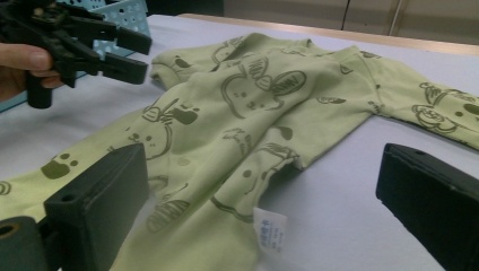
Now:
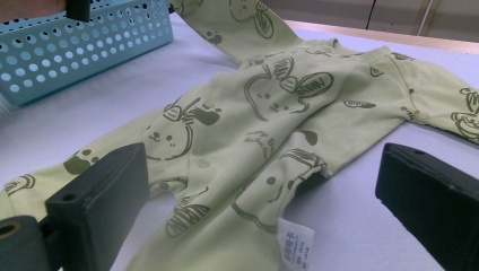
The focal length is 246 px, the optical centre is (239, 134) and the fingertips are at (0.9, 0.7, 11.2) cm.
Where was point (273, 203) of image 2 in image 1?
[249, 194]
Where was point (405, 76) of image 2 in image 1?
[372, 73]
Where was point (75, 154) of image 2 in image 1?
[53, 158]
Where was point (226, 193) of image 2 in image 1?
[205, 188]
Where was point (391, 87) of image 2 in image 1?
[360, 83]
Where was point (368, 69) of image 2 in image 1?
[339, 67]
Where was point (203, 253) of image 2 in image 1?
[185, 246]
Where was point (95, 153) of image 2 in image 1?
[74, 156]
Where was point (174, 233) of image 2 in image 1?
[155, 228]
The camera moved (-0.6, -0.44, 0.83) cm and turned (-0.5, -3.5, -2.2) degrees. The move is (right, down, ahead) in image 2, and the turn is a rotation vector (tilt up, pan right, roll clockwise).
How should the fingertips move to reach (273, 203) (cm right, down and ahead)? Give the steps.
In image 1: (249, 194)
Lens distortion: small, but the shift is too small to rely on once the turn is undone
Depth by eye ~ 15.5 cm
Right of the camera = (x - centre x) * depth / focal length = (273 - 239) * 15.5 / 246 = 2.1 cm
Down from the camera = (y - centre y) * depth / focal length = (203 - 134) * 15.5 / 246 = 4.3 cm
Offset = (right, down, depth) - fingertips = (2.1, 4.3, 15.5) - (0.9, 0.7, 11.2) = (1.2, 3.6, 4.3) cm
Is that point where the fingertips would close? no
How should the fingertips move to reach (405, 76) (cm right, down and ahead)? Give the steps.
In image 1: (372, 73)
Lens distortion: small
With the camera's turn undone = (372, 73) rotated by (0.5, 3.5, 2.2) degrees = (395, 74)
Parallax in x = 395 - 405 = -10 px
Pixels from centre = 395 - 239 = 156 px
Depth = (focal length * move right - pixels from centre * move ahead) / parallax = (246 * (-0.6) - 156 * 0.83) / (-10) = (-147.6 - 129.48) / (-10) = -277.08 / (-10) = 27.7 cm
Right of the camera ~ 18.9 cm
Down from the camera ~ -6.7 cm
Offset = (right, down, depth) - fingertips = (18.9, -6.7, 27.7) - (0.9, 0.7, 11.2) = (18.0, -7.4, 16.5) cm
Is that point where the fingertips would close? no
